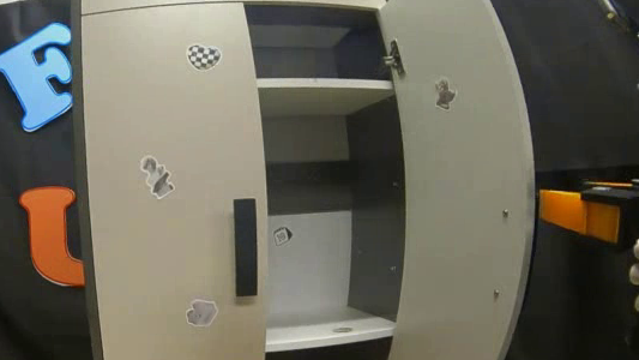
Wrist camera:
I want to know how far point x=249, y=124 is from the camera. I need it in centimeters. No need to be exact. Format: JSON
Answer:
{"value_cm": 52}
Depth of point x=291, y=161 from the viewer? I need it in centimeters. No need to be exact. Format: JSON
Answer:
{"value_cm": 83}
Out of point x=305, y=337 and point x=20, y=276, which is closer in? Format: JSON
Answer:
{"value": "point x=305, y=337"}
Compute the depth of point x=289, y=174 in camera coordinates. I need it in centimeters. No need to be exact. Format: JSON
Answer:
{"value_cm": 82}
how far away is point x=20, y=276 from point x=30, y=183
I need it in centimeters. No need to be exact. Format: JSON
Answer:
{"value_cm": 30}
